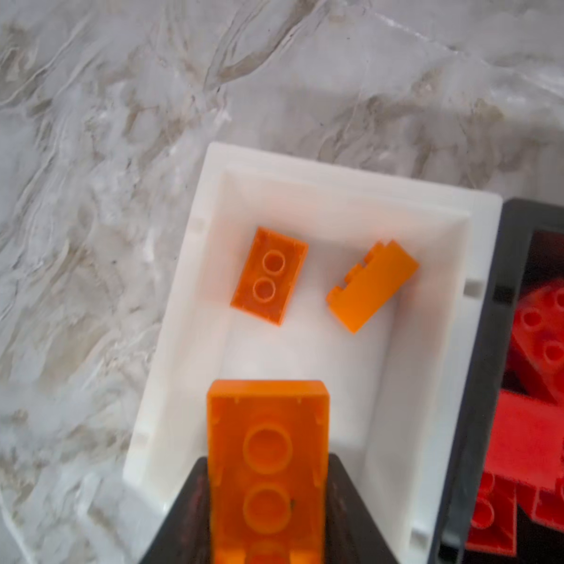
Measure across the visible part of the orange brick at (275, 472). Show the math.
Actual size: about 2.9 cm
Opposite edges: (208, 472), (327, 472)
Size in the image = 327 - 208 = 119 px
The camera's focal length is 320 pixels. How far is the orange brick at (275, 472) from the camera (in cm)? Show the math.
Depth = focal length * actual size / size in the image = 320 * 2.9 / 119 = 7.8 cm
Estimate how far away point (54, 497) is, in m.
0.221
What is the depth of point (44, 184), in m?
0.240
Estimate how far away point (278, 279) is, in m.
0.185
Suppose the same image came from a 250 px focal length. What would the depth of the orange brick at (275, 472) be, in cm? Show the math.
Depth = focal length * actual size / size in the image = 250 * 2.9 / 119 = 6.1 cm
